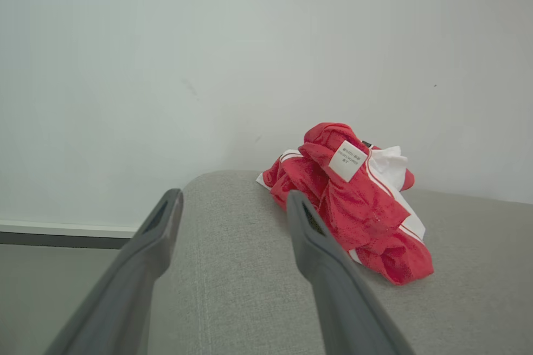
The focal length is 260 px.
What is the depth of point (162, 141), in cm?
54.9
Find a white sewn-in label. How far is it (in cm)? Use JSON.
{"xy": [348, 161], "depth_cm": 24.7}
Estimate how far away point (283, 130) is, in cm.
58.6
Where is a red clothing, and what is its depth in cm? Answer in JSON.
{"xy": [357, 219], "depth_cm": 24.5}
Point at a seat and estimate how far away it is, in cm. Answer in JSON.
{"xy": [243, 290], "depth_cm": 25.2}
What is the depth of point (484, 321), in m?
0.25
